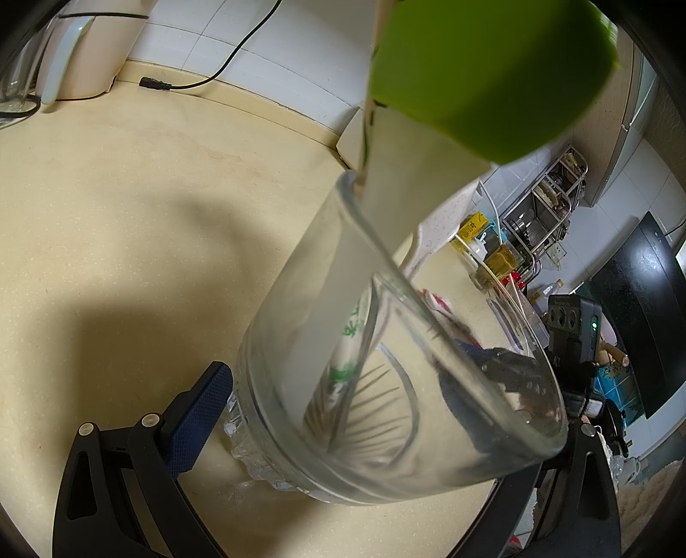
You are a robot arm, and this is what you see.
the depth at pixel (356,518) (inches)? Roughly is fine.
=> About 4 in from the camera.
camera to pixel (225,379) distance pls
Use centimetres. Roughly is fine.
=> The camera is 10 cm from pixel (225,379).
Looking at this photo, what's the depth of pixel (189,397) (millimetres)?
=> Roughly 79 mm.
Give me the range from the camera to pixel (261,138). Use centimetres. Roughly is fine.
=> 38 cm.
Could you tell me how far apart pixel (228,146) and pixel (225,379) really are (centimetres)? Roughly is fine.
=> Around 31 cm.
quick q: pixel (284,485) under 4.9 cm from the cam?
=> no
